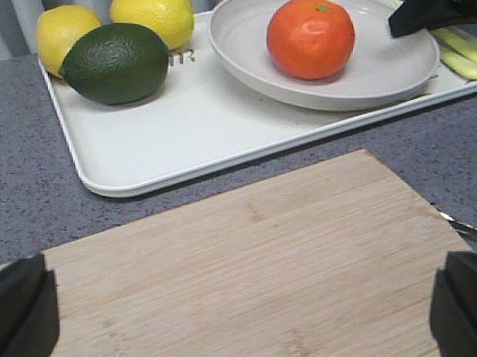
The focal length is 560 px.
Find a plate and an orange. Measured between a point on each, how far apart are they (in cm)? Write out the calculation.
Plate: at (387, 71), depth ≈ 49.3 cm
Orange: at (309, 36), depth ≈ 44.0 cm
Difference across the image ≈ 7.8 cm
Depth difference = 49.3 − 44.0 = 5.3 cm
Straight-line distance = √(difference across the image² + depth difference²) = √(7.8² + 5.3²) = 9.4 cm
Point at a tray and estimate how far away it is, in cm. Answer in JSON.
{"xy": [205, 125], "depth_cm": 44.0}
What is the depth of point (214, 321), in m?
0.271
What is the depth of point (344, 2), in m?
0.587
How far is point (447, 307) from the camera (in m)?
0.096
